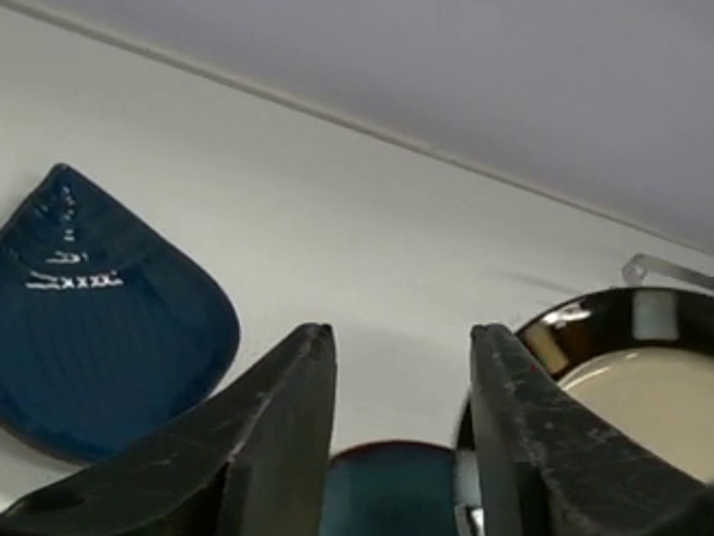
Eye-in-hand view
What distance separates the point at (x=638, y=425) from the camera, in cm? 42.1 cm
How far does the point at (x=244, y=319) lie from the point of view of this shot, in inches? 22.3 in
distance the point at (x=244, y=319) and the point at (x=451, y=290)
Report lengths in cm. 20.2 cm
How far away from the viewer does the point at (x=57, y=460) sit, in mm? 441 mm
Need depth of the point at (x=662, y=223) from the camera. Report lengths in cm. 99.9 cm
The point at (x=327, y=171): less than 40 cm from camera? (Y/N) N
